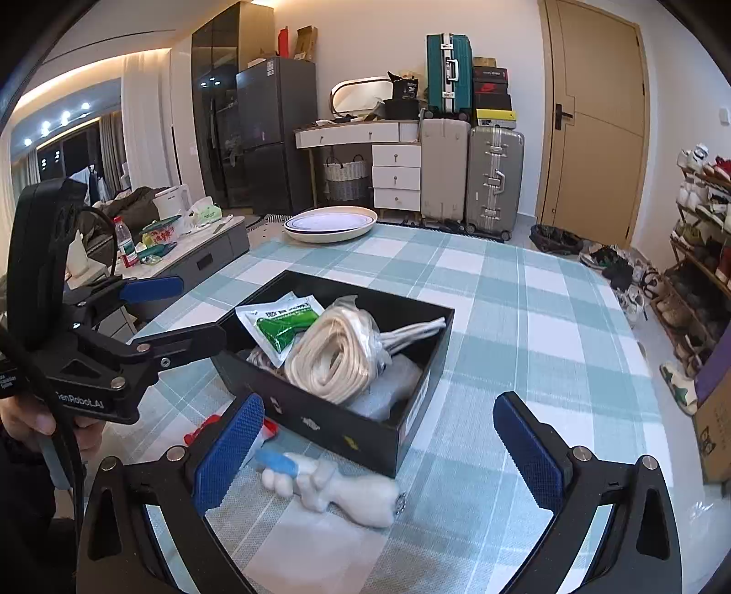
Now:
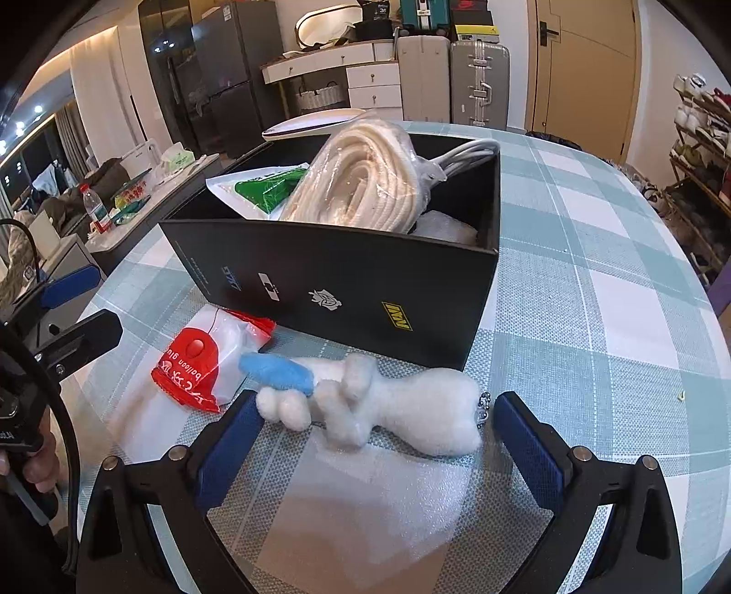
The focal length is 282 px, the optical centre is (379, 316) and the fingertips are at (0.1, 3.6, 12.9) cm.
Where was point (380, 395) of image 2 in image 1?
[335, 486]
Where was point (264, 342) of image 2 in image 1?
[269, 437]
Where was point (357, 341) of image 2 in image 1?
[330, 447]
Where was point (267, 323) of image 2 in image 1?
[272, 424]
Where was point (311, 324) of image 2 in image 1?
[301, 431]
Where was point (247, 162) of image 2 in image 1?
[267, 291]
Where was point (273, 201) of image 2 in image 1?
[283, 343]
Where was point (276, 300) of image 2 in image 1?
[280, 413]
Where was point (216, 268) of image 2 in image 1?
[240, 380]
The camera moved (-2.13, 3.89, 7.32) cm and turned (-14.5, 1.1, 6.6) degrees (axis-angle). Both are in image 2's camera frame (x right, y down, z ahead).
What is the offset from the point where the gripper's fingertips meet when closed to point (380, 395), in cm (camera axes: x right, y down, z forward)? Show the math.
Match in image 1: (335, 486)
Lens distortion: too large to triangulate
Depth by eye ≈ 10.6 cm
Right of the camera = (x - centre x) * depth / focal length = (380 - 379) * 10.6 / 282 = 0.0 cm
Down from the camera = (y - centre y) * depth / focal length = (395 - 316) * 10.6 / 282 = 3.0 cm
Offset = (right, down, depth) - fingertips = (0.0, 3.0, 10.6) - (0.1, 3.6, 12.9) = (-0.1, -0.6, -2.3) cm
Between the fingers? maybe
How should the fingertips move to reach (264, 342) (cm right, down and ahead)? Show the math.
Match in image 1: (269, 437)
Lens distortion: too large to triangulate
Depth by eye ≈ 13.8 cm
Right of the camera ≈ -6.0 cm
Down from the camera ≈ 1.4 cm
Offset = (right, down, depth) - fingertips = (-6.0, 1.4, 13.8) - (0.1, 3.6, 12.9) = (-6.1, -2.2, 0.9) cm
Between the fingers? no
